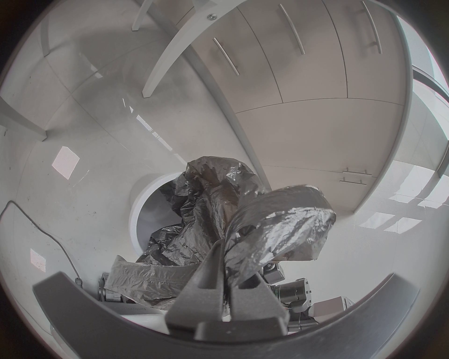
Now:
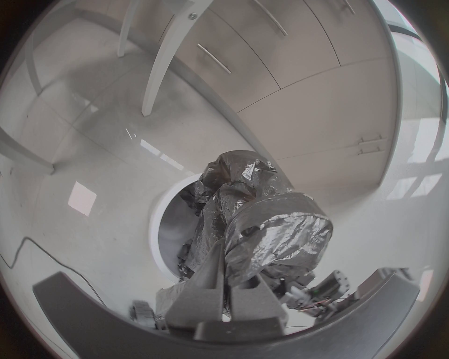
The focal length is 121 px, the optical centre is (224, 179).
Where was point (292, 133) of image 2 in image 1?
[282, 145]
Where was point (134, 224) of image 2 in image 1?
[115, 201]
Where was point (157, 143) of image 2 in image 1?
[151, 126]
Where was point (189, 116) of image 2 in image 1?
[189, 105]
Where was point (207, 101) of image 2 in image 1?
[210, 94]
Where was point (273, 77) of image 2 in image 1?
[278, 90]
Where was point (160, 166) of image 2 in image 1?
[149, 150]
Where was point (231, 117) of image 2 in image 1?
[229, 115]
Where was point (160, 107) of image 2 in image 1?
[162, 91]
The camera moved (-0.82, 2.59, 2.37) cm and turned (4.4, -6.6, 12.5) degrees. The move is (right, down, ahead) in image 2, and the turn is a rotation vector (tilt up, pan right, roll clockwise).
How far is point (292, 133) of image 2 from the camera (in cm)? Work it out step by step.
Same point in image 1: (282, 145)
Lens distortion: too large to triangulate
Depth by eye ≈ 49.6 cm
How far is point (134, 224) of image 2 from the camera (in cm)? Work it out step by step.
Same point in image 1: (115, 201)
Lens distortion: too large to triangulate
Depth by eye ≈ 31.2 cm
